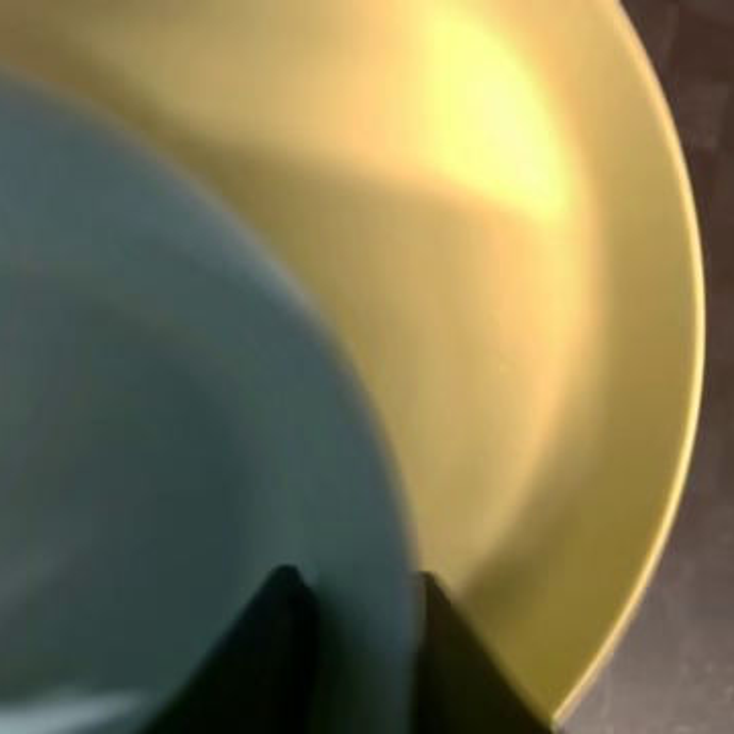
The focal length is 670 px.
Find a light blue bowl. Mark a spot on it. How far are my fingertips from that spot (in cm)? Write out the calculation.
Where the fingertips would meet: at (351, 602), depth ≈ 9.5 cm
Light blue bowl: at (37, 435), depth ≈ 10.7 cm
Forward = object depth - fingertip depth = 10.7 - 9.5 = 1.2 cm
Right of the fingertips ≈ -5.1 cm
Down from the fingertips ≈ -2.3 cm
Straight-line distance = √(forward² + right² + down²) = √(1.2² + (-5.1)² + (-2.3)²) = 5.7 cm
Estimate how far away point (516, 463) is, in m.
0.119
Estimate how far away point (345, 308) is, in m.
0.118
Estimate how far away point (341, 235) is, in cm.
11.8
